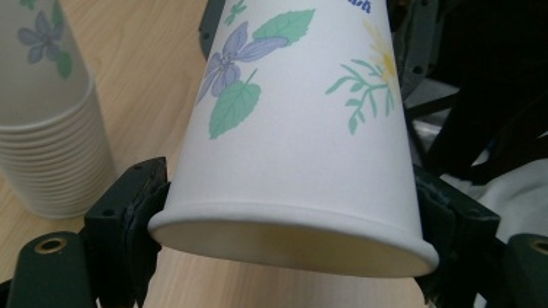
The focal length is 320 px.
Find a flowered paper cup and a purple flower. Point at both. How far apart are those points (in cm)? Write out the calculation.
Flowered paper cup: at (7, 61), depth ≈ 13.9 cm
Purple flower: at (39, 38), depth ≈ 14.3 cm
Offset across the image ≈ 1.7 cm
Depth offset = 14.3 - 13.9 = 0.4 cm
Total distance = √(offset across the image² + depth offset²) = √(1.7² + 0.4²) = 1.7 cm
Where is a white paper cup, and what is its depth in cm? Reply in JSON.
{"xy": [292, 198], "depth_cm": 4.9}
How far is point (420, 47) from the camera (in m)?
0.119
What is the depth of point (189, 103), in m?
0.331
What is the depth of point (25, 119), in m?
0.160
